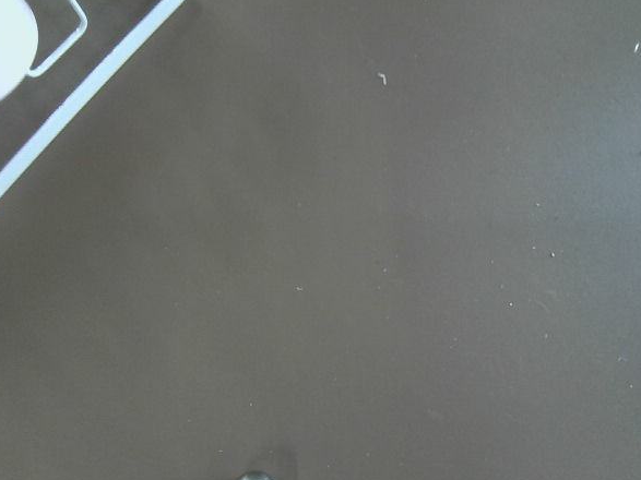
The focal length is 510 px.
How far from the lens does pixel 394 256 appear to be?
29.9 cm

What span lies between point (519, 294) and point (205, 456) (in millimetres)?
201

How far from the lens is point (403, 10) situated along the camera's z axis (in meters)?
0.323

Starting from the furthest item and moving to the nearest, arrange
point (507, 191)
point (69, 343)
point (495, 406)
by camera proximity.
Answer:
1. point (507, 191)
2. point (495, 406)
3. point (69, 343)

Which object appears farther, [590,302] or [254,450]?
[590,302]

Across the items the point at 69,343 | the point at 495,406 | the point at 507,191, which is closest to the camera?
the point at 69,343

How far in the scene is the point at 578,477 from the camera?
0.292 m

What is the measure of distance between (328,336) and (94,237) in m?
0.142

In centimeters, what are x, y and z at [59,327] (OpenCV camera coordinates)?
(-14.1, 4.7, 27.3)

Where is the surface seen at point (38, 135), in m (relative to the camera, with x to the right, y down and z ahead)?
(-0.155, -0.058, 0.280)

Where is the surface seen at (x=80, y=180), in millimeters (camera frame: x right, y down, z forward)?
(-135, -33, 285)

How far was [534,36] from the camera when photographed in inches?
13.02

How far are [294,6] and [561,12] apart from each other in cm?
17.7

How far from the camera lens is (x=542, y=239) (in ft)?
1.019

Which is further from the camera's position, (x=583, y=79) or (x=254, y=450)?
(x=583, y=79)

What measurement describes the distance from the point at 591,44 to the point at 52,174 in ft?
1.130

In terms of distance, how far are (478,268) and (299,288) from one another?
108 millimetres

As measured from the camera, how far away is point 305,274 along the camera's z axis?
29.2 centimetres

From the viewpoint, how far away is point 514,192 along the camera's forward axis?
31.3 centimetres

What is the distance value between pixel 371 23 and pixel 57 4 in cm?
18.7

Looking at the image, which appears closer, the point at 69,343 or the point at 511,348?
the point at 69,343

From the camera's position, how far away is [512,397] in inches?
11.59

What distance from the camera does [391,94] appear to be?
314 millimetres
